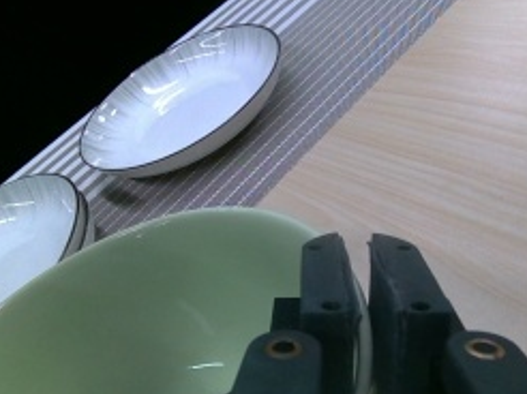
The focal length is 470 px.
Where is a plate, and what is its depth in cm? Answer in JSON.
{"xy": [189, 99], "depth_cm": 42.4}
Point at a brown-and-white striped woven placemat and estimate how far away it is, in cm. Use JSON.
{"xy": [348, 31], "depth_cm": 39.5}
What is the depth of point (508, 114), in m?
0.264
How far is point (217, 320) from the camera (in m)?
0.181
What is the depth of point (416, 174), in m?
0.261
